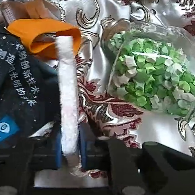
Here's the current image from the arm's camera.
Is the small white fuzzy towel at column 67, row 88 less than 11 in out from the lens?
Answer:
yes
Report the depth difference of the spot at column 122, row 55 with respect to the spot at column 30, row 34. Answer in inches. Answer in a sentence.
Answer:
How much farther the spot at column 122, row 55 is than the spot at column 30, row 34 from the camera: 1.2 in.
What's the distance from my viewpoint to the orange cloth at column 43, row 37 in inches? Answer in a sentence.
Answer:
The orange cloth at column 43, row 37 is at a depth of 8.4 in.
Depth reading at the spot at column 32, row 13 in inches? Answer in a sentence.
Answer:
The range from the camera to the spot at column 32, row 13 is 8.9 in.
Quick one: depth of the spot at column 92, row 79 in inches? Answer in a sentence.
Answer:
The image puts the spot at column 92, row 79 at a depth of 10.2 in.
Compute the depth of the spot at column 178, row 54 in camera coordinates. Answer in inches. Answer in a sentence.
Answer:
The image puts the spot at column 178, row 54 at a depth of 9.6 in.
